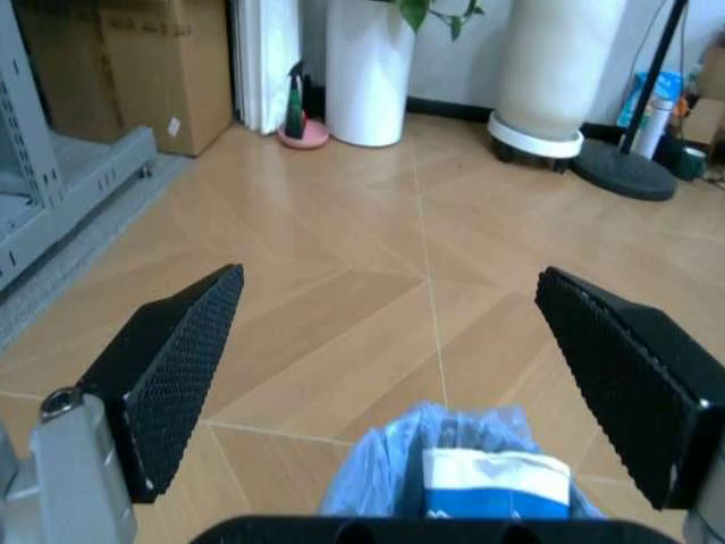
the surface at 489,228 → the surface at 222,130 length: 1.1 meters.
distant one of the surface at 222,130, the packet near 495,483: The surface at 222,130.
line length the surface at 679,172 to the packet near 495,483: 2.0 meters.
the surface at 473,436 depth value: 0.3 meters.
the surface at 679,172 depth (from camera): 1.7 meters.
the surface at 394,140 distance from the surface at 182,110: 0.8 meters.
